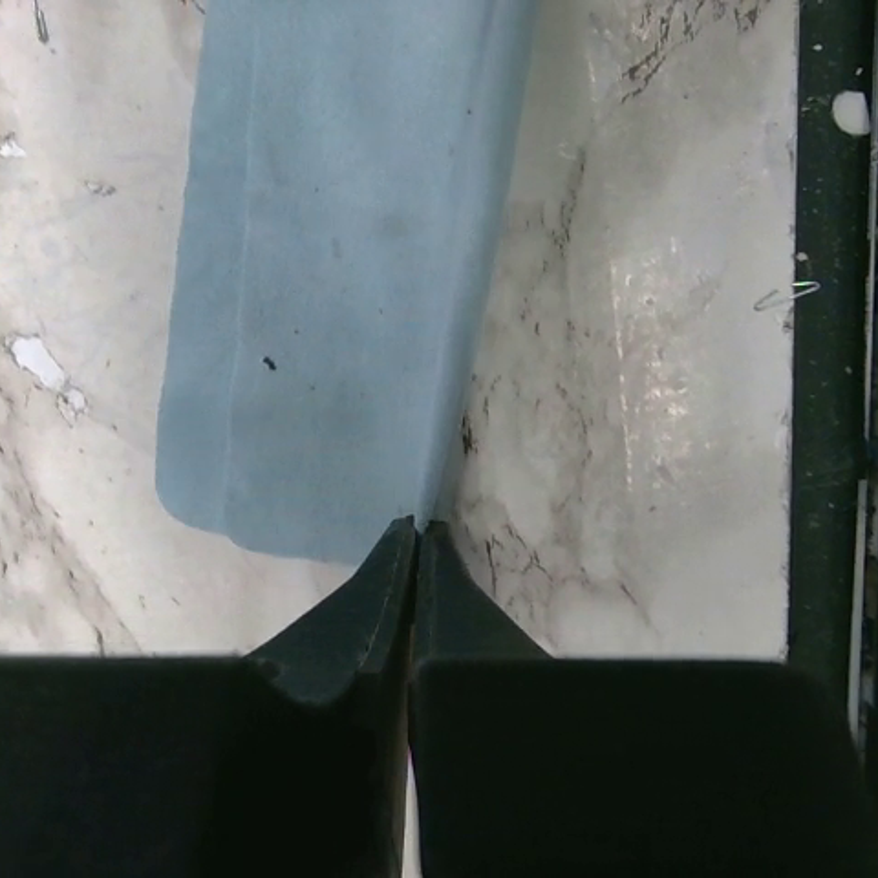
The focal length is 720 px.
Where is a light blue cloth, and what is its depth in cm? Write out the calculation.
Position in the image: (357, 119)
Edges: (180, 248), (486, 287)
Span in pixels = √((486 − 180)² + (287 − 248)²) = 308 px
Actual span ≈ 6.1 cm
Depth = focal length × actual span / span in pixels = 720 × 6.1 / 308 = 14.3 cm
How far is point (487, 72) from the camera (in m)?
0.129
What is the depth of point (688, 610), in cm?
15.8
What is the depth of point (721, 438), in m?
0.147
